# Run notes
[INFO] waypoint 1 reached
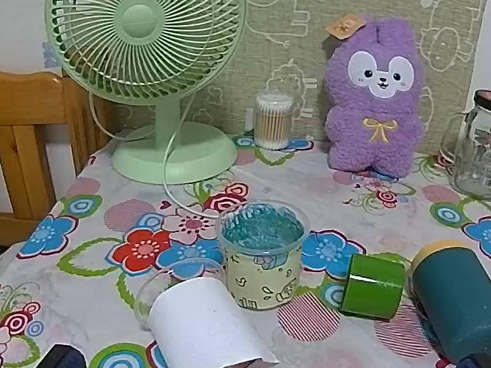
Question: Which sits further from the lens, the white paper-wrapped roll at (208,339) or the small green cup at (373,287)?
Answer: The small green cup

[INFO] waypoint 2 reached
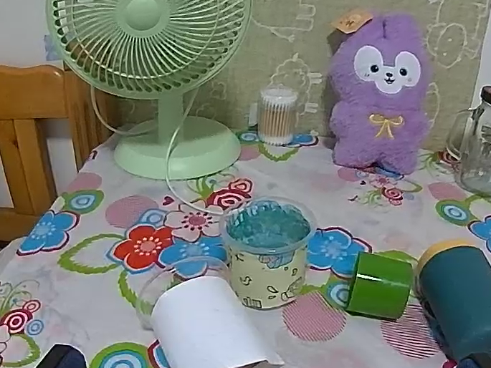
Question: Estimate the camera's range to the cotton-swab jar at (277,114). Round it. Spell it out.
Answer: Twenty-four inches

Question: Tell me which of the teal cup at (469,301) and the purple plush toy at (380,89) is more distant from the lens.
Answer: The purple plush toy

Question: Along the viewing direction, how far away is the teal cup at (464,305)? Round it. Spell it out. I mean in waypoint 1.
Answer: Thirteen inches

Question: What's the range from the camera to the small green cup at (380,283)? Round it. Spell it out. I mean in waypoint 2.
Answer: Fourteen inches

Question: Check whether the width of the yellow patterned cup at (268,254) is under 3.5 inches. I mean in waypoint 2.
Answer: Yes

